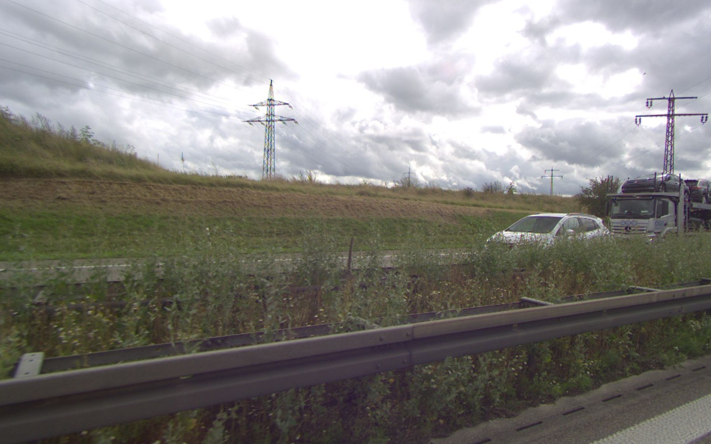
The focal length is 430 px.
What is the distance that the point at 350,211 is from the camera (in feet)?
76.1

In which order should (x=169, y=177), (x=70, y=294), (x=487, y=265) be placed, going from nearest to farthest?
(x=70, y=294) < (x=487, y=265) < (x=169, y=177)

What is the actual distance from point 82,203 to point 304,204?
990 centimetres

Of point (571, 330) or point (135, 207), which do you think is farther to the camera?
point (135, 207)

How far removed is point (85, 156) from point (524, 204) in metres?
30.1

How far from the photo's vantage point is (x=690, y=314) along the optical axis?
20.2ft

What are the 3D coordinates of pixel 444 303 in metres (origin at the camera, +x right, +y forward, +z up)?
(0.94, 4.54, -0.82)

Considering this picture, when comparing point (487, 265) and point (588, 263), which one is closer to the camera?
point (487, 265)

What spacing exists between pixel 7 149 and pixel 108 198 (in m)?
5.83

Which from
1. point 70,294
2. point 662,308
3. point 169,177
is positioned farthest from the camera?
point 169,177

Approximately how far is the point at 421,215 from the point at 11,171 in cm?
1987

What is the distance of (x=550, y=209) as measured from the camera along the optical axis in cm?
3387

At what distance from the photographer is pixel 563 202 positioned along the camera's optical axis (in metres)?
40.3

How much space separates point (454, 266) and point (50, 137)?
24135 mm

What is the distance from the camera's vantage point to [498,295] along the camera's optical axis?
491cm

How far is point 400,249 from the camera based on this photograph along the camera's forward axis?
587 cm

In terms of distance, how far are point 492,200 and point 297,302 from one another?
1229 inches

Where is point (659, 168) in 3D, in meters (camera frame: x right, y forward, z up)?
(36.61, 52.46, 6.16)

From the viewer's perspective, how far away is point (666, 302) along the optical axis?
4.94m

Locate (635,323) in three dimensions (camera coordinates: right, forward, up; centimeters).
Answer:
(327, 509, -114)

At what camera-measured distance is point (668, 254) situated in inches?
261

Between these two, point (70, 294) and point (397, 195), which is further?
point (397, 195)

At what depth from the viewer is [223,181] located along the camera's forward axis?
21.6 metres
